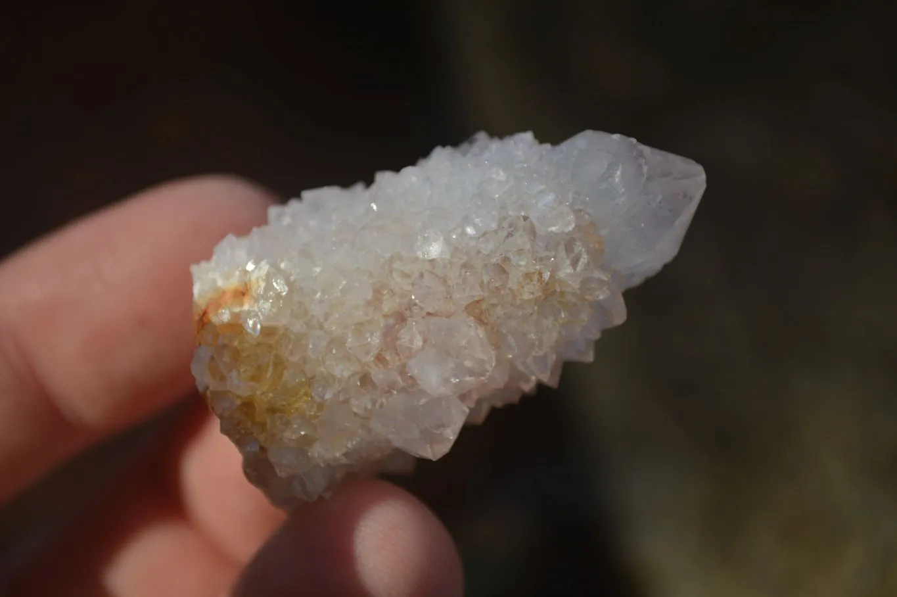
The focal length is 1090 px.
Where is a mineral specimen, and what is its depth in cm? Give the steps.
Location: (425, 300)
Endpoints: (210, 404), (698, 167)
Size in the image = sqrt((698 - 210)^2 + (404 - 167)^2) = 543 px
Actual size ≈ 4.3 cm
Depth = focal length * actual size / size in the image = 1090 * 4.3 / 543 = 8.6 cm
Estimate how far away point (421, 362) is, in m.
0.084
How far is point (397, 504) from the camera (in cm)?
9.7
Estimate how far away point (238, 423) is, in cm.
8.8
